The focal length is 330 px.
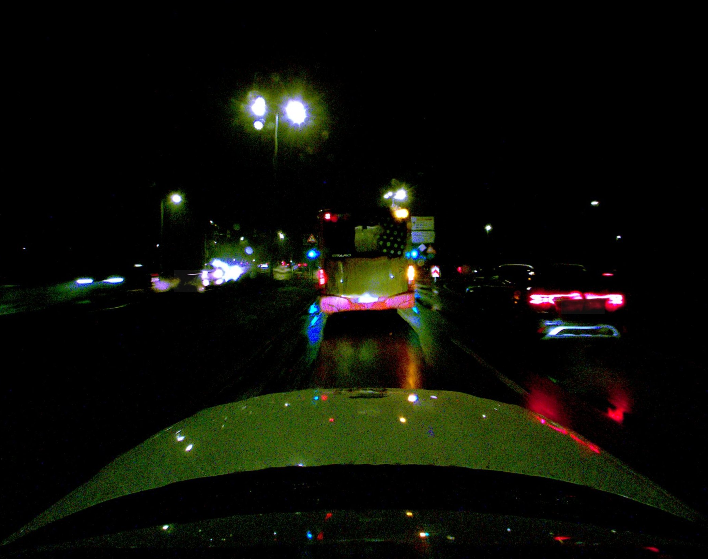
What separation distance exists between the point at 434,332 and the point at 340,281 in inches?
99.0

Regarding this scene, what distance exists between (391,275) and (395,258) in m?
0.42

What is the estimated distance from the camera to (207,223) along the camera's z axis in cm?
4929

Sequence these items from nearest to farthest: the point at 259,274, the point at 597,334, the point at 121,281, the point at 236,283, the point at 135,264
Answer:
the point at 597,334 → the point at 236,283 → the point at 259,274 → the point at 121,281 → the point at 135,264

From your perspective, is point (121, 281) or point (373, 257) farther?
point (121, 281)

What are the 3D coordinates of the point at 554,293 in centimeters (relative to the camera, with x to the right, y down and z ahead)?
(329, 23, 542)

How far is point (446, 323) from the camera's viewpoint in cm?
842

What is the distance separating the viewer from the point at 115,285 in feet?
57.8

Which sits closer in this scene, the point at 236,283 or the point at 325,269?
the point at 325,269

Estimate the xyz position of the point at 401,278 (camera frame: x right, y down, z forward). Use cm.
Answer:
(120, -3, 827)

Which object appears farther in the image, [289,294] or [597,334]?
[289,294]

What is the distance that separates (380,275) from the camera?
8230mm

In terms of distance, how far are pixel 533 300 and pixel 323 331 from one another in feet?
14.6

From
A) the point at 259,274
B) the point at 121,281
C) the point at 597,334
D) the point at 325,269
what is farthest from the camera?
the point at 121,281

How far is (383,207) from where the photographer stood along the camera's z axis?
8224mm

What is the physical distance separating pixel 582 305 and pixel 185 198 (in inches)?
2136

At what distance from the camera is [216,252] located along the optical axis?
833 centimetres

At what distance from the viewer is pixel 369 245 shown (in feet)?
27.0

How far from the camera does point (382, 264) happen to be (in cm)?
822

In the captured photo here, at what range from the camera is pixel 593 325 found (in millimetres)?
5301

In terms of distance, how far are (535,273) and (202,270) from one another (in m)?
37.0

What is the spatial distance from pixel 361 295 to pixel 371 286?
12.9 inches

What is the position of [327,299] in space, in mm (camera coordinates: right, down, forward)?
(-670, 484, 8259)
